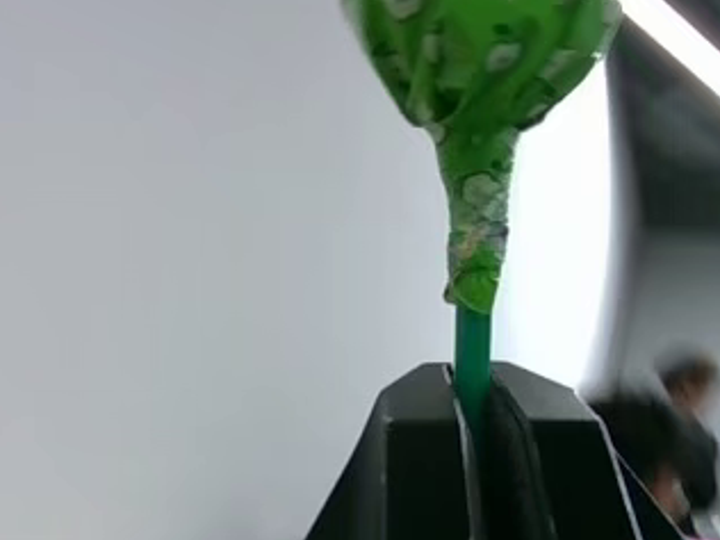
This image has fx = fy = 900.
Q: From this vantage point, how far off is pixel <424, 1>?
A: 0.099 meters.
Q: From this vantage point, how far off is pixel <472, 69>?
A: 0.100 meters.
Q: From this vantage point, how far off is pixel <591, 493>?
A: 0.067 meters.
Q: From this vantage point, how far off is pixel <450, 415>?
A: 0.075 meters.
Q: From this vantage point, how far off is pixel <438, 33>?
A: 0.099 meters.
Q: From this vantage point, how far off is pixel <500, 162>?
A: 0.104 meters.
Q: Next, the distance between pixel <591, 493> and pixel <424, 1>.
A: 0.057 meters.
